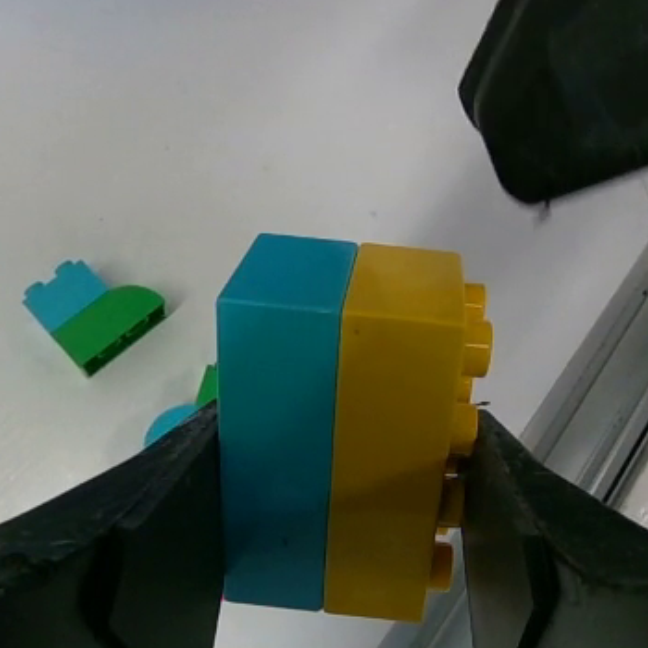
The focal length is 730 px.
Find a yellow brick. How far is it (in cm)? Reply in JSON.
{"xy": [415, 336], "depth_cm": 11.3}
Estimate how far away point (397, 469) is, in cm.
12.2
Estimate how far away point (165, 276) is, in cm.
36.3
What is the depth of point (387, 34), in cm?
42.7
